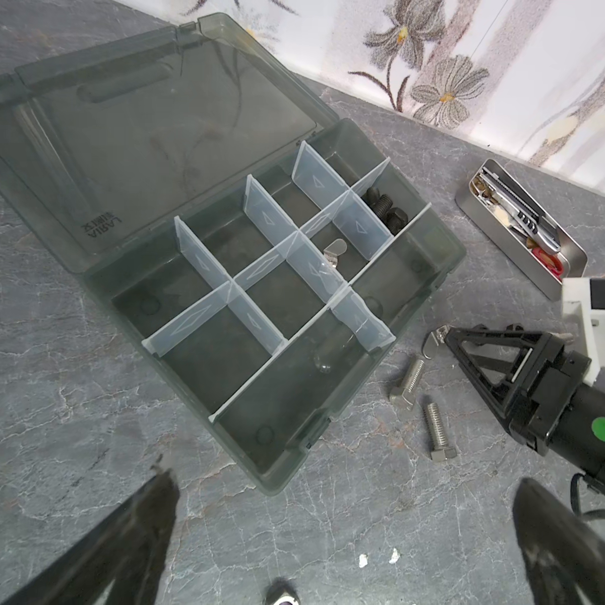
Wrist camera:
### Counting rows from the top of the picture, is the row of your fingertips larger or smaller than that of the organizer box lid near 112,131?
The row number is larger for the fingertips.

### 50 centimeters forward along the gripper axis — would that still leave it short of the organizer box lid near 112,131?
no

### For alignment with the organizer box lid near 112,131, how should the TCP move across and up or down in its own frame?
In the gripper frame, pointing the fingers straight at the organizer box lid near 112,131 calls for a shift of 21.7 centimeters left and 7.6 centimeters up.

